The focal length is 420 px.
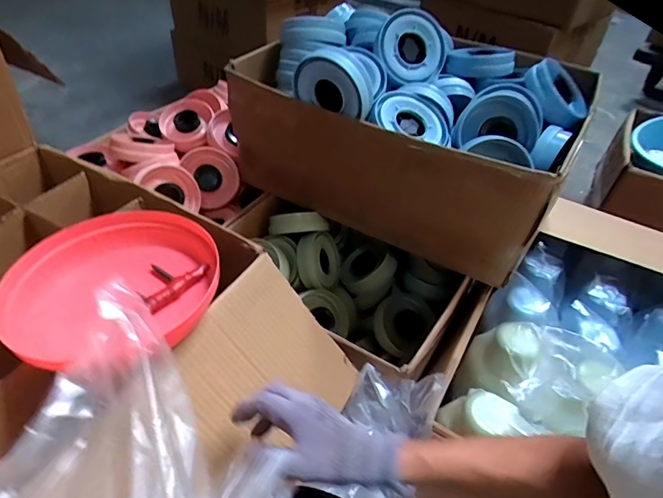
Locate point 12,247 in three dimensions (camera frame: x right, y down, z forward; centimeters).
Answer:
(-47.7, -0.2, 63.0)

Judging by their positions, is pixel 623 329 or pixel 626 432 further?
pixel 623 329

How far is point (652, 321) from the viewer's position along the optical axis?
2.685 feet

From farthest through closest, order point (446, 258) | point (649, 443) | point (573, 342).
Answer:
point (446, 258) > point (573, 342) > point (649, 443)

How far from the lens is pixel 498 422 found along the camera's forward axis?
0.61 metres

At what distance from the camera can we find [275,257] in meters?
0.84

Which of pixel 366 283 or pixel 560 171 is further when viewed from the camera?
pixel 366 283

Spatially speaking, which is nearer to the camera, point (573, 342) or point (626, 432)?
point (626, 432)

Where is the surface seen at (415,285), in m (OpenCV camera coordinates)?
(0.189, 0.082, 0.948)

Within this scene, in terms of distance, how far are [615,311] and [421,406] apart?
0.51 meters

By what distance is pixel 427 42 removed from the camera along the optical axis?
2.776ft

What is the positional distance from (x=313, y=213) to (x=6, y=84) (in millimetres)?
554

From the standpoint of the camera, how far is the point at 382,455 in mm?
371

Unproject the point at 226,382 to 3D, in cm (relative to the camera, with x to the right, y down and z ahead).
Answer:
(-12.2, 15.5, 48.9)

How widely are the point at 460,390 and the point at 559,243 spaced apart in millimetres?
388

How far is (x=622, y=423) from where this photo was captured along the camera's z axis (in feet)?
1.01

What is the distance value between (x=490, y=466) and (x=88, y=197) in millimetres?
709

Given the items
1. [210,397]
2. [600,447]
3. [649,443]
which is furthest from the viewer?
[210,397]

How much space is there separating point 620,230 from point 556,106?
0.35 meters

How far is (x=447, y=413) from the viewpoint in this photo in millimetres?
696

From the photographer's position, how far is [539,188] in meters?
0.60

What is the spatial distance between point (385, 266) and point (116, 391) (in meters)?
0.62

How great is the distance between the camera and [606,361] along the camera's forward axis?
67.7cm
